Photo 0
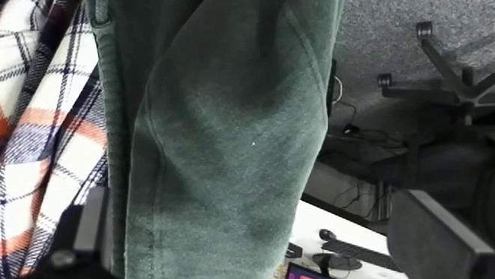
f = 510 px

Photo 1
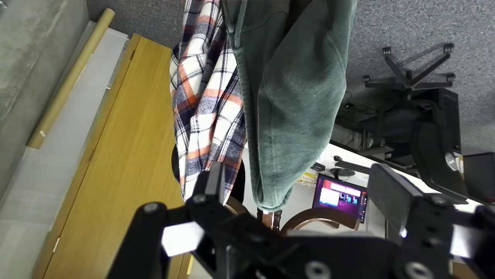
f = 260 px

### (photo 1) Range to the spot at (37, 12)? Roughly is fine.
1.7 m

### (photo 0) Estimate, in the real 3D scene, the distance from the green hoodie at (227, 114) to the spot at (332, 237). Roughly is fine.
2.2 m

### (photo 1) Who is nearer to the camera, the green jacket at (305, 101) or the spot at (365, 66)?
The green jacket at (305, 101)

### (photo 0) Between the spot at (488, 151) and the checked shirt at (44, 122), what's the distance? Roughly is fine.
2.0 m

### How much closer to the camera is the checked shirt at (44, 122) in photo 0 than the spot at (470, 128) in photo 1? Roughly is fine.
2.5 m

